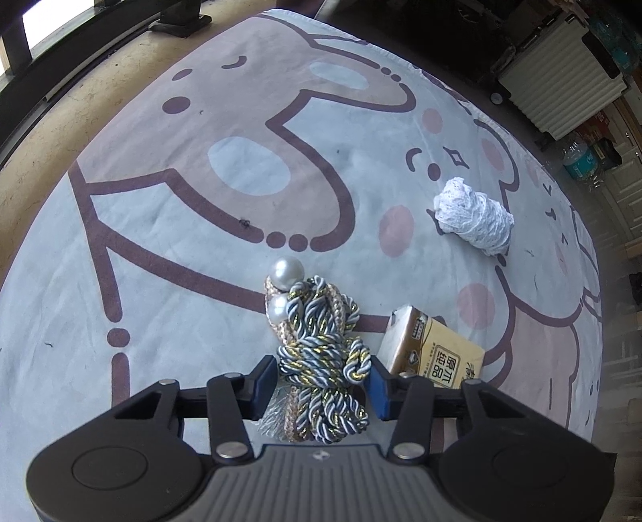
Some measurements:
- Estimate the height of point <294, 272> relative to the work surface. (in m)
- 0.028 meters
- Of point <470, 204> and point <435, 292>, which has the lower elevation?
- point <435, 292>
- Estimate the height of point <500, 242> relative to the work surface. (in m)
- 0.026 meters
